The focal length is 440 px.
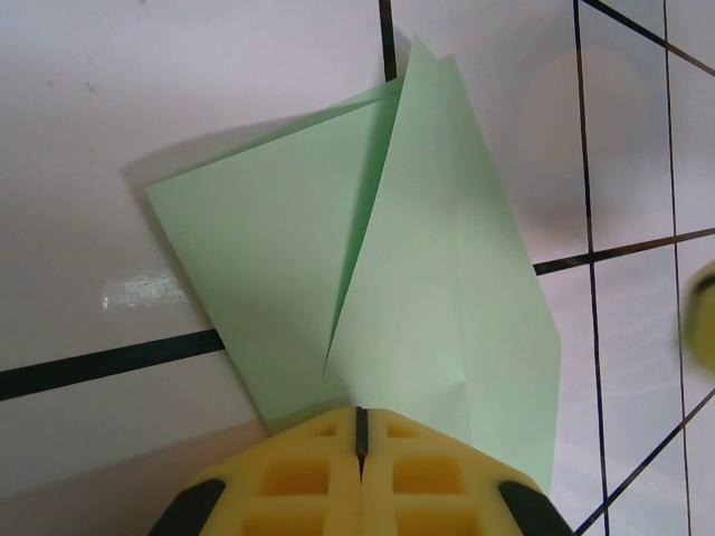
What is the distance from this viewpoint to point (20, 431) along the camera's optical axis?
0.061m

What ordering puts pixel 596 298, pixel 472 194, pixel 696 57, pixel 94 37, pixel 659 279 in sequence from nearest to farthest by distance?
pixel 94 37 → pixel 472 194 → pixel 596 298 → pixel 659 279 → pixel 696 57

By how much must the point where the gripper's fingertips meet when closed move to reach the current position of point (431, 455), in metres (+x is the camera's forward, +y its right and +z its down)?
(-0.022, 0.011, -0.004)

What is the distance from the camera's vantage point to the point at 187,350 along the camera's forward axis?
2.98 inches

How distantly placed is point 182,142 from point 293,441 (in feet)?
0.180

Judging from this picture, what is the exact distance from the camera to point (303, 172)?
0.090 metres

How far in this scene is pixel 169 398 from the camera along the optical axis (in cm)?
7.4

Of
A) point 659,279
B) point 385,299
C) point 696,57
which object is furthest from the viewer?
point 696,57

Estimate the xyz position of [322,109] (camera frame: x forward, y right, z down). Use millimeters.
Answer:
(93, -7, -34)

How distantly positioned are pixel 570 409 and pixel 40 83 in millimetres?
175

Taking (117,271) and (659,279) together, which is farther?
(659,279)

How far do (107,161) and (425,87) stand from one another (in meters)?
0.077

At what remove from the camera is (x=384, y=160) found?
0.104 metres

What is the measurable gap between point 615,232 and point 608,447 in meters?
0.089

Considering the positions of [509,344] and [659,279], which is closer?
[509,344]

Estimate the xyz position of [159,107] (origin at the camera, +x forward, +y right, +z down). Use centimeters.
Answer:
(7.3, -3.3, -2.7)

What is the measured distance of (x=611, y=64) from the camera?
18.3cm

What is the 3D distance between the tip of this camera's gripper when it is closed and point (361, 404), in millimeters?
7

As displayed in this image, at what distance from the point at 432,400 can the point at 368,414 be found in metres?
0.033

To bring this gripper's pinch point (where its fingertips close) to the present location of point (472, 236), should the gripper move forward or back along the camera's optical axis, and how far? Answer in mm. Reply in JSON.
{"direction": "forward", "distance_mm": 30}

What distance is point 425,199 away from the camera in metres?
0.112

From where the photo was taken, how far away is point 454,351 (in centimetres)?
11.9

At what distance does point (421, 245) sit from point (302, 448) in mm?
58

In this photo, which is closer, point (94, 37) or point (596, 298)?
point (94, 37)

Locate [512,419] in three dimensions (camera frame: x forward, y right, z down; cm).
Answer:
(13.6, 4.8, 4.6)

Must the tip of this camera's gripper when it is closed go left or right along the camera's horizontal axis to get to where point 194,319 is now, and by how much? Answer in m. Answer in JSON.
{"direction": "left", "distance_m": 0.029}

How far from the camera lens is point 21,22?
0.062 meters
